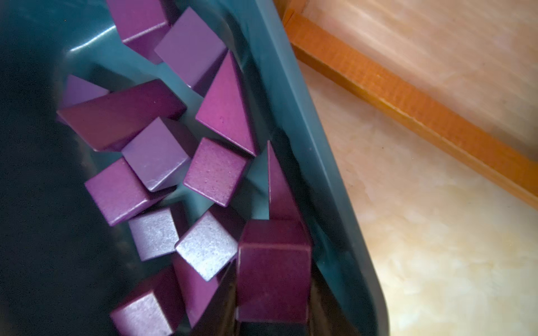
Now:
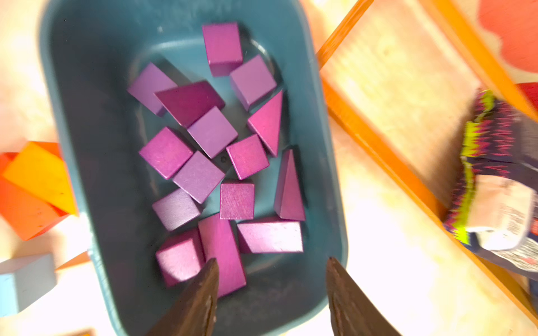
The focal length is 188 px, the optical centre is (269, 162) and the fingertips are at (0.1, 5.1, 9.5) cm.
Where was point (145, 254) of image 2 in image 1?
[103, 313]
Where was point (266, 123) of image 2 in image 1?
[223, 112]
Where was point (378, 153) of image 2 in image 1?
[428, 122]
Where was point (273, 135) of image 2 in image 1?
[238, 126]
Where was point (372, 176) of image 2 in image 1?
[426, 160]
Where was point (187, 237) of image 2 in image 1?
[147, 290]
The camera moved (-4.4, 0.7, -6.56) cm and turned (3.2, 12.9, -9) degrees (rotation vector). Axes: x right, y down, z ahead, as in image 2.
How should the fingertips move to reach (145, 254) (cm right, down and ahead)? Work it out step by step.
In image 1: (103, 313)
Lens distortion: small
Corrected for the turn = (103, 313) rotated by (-3.2, -12.9, 9) degrees = (-42, 341)
Shift in x = -42 - 145 = -187 px
Pixels from centre = -42 - 269 = -311 px
Depth = (focal length * move right - pixels from centre * move ahead) / shift = (188 * (-4.4) - (-311) * (-6.56)) / (-187) = (-827.2 - 2040.16) / (-187) = -2867.36 / (-187) = 15.3 cm
Right of the camera ≈ -10.1 cm
Down from the camera ≈ 7.0 cm
From the fingertips = (right, down, depth) - fingertips = (-10.1, 7.0, 15.3) - (0.1, 5.1, 9.5) = (-10.2, 1.9, 5.8) cm
Between the fingers? no
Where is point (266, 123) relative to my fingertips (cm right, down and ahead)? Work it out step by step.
In image 1: (223, 112)
Lens distortion: small
Corrected for the turn = (223, 112) rotated by (-3.2, -12.9, 9) degrees = (184, 109)
Shift in x = 184 - 266 = -82 px
Pixels from centre = 184 - 269 = -85 px
Depth = (focal length * move right - pixels from centre * move ahead) / shift = (188 * (-4.4) - (-85) * (-6.56)) / (-82) = (-827.2 - 557.6) / (-82) = -1384.8 / (-82) = 16.9 cm
Right of the camera ≈ -0.3 cm
Down from the camera ≈ -3.2 cm
From the fingertips = (right, down, depth) - fingertips = (-0.3, -3.2, 16.9) - (0.1, 5.1, 9.5) = (-0.4, -8.3, 7.4) cm
Between the fingers? no
